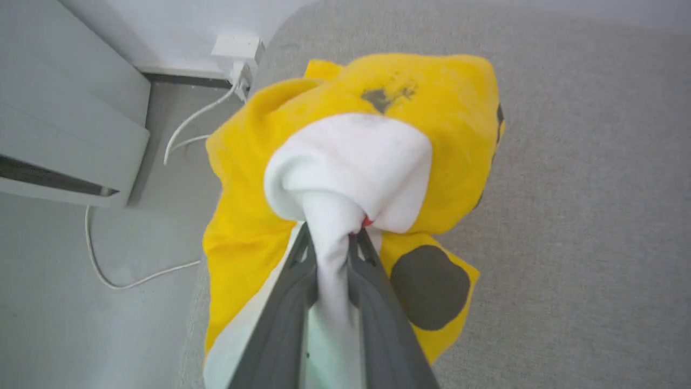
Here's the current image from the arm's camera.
How far from the camera would you say the pale cabinet at (60,135) is (millimeters)? Number only. Answer: 433
Please report how much more distance separates the camera from the spot at (196,154) than from the spot at (94,154). Use millimeters. Number only. Answer: 126
how much behind the spot at (94,129) is the spot at (161,213)
Use millimeters. Number only. Answer: 119
If I'm looking through this camera, how far away is the spot at (181,114) (millimeters)? Number only. Answer: 658
